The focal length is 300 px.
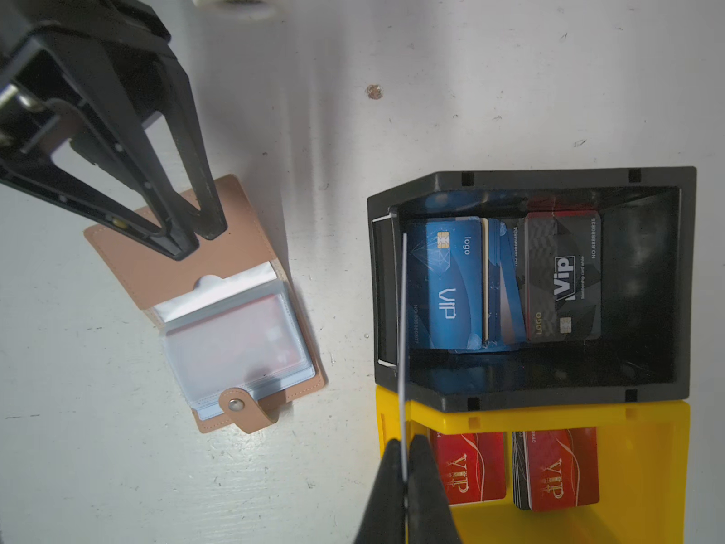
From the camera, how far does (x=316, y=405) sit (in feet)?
0.80

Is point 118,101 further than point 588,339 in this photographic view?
No

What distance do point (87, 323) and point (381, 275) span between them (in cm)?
23.2

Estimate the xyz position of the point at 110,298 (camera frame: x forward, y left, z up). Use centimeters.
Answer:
(24.7, 19.2, -1.9)

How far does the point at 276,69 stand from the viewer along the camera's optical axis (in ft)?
0.79

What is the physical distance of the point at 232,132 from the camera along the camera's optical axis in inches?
9.54

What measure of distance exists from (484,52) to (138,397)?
36.9cm

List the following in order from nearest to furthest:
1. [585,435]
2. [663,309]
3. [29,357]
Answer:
[663,309], [585,435], [29,357]

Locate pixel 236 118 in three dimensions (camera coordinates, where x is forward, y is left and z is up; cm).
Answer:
(24.2, 9.5, 10.9)

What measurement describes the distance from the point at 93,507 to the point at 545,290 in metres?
0.38

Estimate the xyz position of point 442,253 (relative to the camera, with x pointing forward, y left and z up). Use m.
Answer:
(0.216, -0.059, 0.012)

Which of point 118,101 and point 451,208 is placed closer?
point 118,101

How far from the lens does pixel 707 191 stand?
0.779 ft

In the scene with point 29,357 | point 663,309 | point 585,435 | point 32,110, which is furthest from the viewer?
point 29,357

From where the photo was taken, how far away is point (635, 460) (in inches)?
7.07

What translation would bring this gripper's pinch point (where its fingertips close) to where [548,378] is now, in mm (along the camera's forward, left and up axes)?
(80, -100, -5)

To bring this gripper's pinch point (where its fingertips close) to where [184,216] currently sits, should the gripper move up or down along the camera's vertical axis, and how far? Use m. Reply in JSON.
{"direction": "up", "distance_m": 0.080}

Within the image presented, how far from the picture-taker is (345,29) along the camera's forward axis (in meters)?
0.24

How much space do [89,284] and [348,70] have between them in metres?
0.25

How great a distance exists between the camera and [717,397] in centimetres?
23.6

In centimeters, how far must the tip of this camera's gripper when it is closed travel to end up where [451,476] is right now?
17.0

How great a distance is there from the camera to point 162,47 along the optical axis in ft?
0.52

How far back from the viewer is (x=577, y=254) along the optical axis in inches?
8.41

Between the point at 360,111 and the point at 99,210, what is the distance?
0.576 feet

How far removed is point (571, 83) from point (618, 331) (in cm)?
18.4

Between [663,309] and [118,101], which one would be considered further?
[663,309]

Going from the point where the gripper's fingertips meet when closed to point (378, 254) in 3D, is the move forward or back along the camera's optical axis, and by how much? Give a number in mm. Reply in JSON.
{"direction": "forward", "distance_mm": 108}
